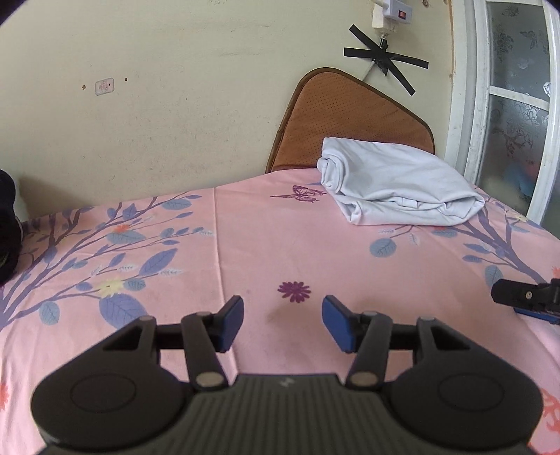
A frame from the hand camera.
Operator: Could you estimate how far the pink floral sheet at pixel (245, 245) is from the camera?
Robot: About 26.6 centimeters.
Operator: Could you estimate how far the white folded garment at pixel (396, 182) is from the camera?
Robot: About 33.5 centimeters.
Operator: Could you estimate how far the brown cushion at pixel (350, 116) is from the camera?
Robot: About 43.0 centimeters.
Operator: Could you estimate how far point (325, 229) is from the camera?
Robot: About 28.4 centimeters.
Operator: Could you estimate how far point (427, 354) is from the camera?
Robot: About 6.6 centimeters.
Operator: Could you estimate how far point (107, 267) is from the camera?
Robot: About 23.3 centimeters.
